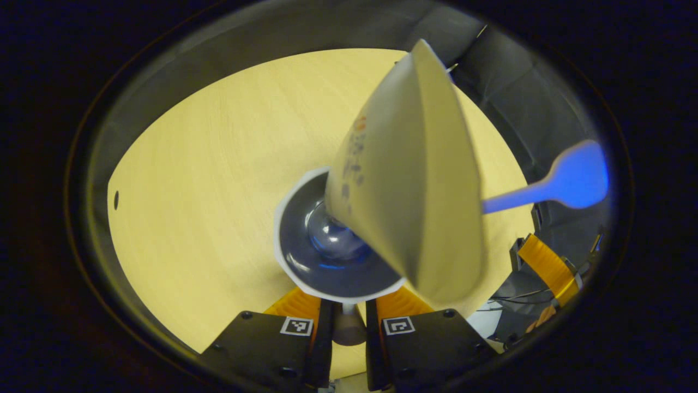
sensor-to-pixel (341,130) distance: 266 mm
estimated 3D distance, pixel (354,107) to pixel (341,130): 71 mm
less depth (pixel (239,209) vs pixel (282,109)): pixel (239,209)
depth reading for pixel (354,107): 281 mm
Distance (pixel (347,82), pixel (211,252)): 446 mm
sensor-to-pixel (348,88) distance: 291 mm
